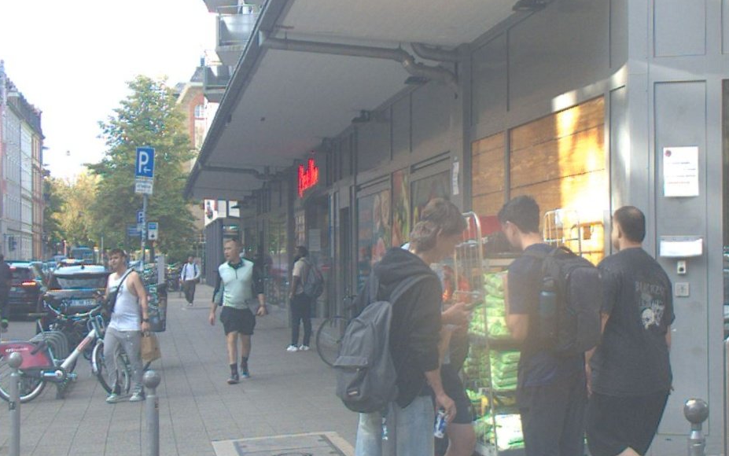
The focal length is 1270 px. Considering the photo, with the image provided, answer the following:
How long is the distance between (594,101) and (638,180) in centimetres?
105

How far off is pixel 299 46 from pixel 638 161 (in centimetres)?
484

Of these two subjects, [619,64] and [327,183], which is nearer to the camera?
[619,64]

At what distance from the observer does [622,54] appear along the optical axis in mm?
8491

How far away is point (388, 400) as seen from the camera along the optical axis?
5987 millimetres

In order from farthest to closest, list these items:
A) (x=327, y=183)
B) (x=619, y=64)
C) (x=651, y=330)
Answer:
(x=327, y=183)
(x=619, y=64)
(x=651, y=330)

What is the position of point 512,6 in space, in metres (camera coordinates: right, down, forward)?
(1.22, -1.74, 10.54)

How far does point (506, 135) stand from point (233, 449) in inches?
139

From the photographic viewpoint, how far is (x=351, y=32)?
12.0m

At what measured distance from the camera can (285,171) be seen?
97.1ft

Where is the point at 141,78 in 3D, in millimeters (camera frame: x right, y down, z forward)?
(-13814, -8841, 78622)

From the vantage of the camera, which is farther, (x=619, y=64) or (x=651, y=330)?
(x=619, y=64)

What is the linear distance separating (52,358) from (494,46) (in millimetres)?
6579

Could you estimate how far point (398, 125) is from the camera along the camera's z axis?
53.3 feet

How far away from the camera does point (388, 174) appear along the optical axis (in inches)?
660

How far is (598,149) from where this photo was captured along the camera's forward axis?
8.92 metres

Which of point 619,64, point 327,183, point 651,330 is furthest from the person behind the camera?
point 327,183

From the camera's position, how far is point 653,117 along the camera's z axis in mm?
8157

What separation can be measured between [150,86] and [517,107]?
2748 inches

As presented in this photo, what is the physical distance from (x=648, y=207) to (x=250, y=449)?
15.0 ft

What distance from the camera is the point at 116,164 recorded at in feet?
250

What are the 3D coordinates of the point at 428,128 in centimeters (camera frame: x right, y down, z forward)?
(71, -107, 1434)
